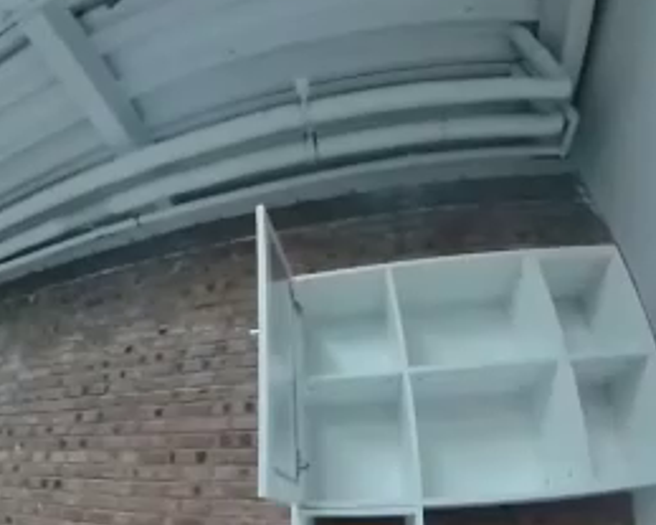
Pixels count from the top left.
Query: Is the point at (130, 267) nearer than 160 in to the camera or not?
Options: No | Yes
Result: Yes
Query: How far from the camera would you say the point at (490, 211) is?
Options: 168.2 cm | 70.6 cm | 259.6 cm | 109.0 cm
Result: 168.2 cm
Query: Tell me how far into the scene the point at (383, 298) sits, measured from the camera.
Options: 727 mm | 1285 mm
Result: 1285 mm
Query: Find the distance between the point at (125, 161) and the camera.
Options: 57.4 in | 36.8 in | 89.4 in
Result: 57.4 in
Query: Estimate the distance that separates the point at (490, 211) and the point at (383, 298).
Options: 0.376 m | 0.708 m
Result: 0.708 m
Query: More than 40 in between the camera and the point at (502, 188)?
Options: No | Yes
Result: Yes
